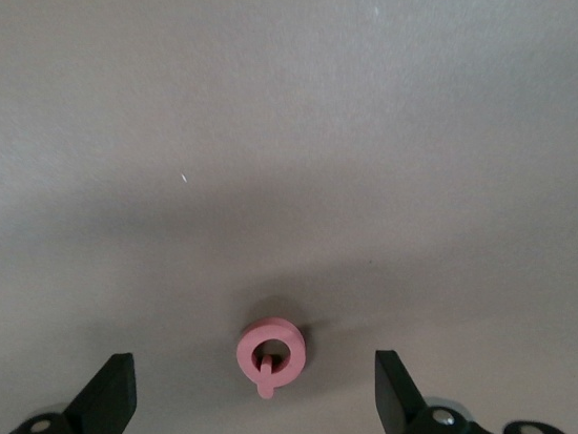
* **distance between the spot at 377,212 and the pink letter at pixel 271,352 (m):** 0.09
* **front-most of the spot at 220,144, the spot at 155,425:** spot at 220,144
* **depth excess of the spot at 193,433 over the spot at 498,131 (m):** 0.03
